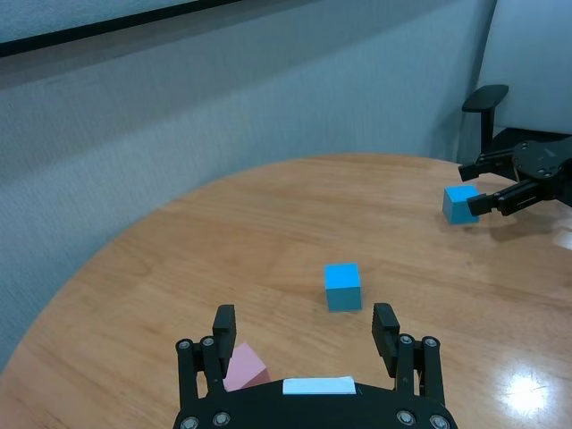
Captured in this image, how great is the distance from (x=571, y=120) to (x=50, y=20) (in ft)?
4.466

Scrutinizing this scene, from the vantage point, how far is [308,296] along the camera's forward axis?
1.107ft

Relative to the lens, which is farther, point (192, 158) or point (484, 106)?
point (484, 106)

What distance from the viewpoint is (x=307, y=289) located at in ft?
1.135

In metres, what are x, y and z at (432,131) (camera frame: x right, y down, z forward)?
(0.494, -0.284, 1.148)

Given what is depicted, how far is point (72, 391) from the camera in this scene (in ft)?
0.969

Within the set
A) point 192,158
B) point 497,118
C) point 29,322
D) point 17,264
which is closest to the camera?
point 17,264

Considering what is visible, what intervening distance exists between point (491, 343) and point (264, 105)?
500 millimetres

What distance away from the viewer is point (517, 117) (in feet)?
3.840

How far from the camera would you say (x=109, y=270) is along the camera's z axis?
427 mm

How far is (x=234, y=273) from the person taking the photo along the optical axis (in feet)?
1.258

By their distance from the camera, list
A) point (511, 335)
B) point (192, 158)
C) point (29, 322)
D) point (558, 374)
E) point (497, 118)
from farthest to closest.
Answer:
point (497, 118) → point (192, 158) → point (29, 322) → point (511, 335) → point (558, 374)

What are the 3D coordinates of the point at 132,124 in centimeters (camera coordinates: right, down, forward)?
(-20.2, -12.6, 47.2)

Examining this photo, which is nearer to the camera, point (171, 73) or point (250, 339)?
point (250, 339)

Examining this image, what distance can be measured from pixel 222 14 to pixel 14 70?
282 mm

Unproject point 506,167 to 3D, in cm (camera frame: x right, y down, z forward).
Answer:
(24.7, -5.6, 38.3)

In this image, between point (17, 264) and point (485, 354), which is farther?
point (17, 264)

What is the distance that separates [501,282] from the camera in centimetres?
30.9

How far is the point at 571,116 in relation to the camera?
3.555 feet

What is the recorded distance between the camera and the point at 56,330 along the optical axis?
358mm

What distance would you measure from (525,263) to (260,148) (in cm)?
45.1

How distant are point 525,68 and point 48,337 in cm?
137.8

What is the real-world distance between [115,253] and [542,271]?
0.473m
